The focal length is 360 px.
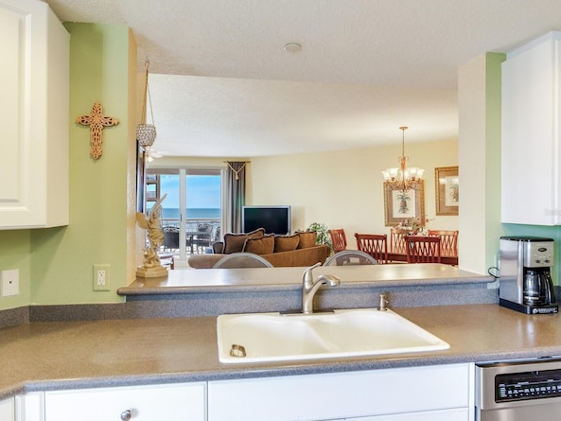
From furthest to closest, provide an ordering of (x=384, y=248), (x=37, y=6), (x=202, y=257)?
1. (x=384, y=248)
2. (x=202, y=257)
3. (x=37, y=6)

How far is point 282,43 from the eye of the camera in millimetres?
1817

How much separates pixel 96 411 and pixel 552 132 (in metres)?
2.13

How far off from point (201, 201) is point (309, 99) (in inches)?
183

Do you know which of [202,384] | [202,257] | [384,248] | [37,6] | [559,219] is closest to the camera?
[202,384]

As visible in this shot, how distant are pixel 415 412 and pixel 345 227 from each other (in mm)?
5501

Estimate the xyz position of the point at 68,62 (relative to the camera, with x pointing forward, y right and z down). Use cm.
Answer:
(161, -96, -67)

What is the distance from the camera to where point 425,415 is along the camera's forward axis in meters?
1.24

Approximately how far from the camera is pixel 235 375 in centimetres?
111

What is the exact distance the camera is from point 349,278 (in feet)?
6.22

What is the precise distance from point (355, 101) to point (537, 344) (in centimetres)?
284

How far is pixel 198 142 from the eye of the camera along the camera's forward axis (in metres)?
5.86

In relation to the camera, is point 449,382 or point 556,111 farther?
point 556,111

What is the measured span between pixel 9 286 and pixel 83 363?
66cm

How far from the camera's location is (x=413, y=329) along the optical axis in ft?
4.91

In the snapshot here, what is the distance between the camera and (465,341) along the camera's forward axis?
1363mm

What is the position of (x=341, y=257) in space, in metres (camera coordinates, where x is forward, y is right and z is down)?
(2.70, 0.46, 0.36)

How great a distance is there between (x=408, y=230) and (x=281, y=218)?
2651 mm

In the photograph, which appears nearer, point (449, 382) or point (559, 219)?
point (449, 382)

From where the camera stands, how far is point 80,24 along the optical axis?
1.63m

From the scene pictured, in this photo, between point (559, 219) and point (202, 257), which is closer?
point (559, 219)

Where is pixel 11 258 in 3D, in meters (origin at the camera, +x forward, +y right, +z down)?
(1.54, -1.17, 0.21)

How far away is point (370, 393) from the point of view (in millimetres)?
1205
